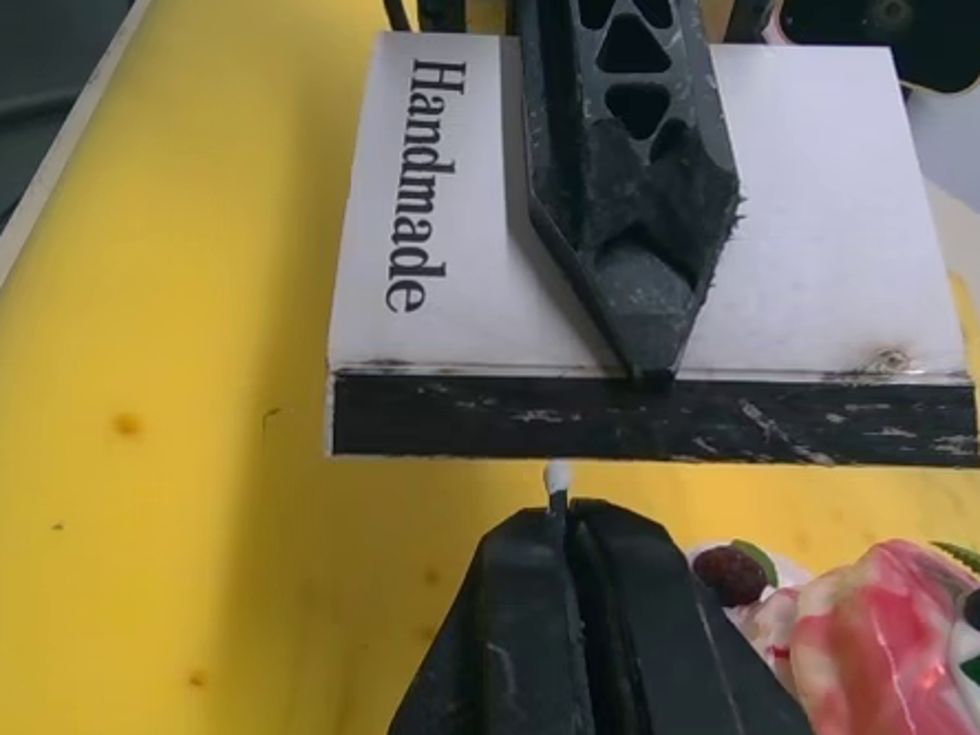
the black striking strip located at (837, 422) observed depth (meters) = 0.11
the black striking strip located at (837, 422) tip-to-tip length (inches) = 3
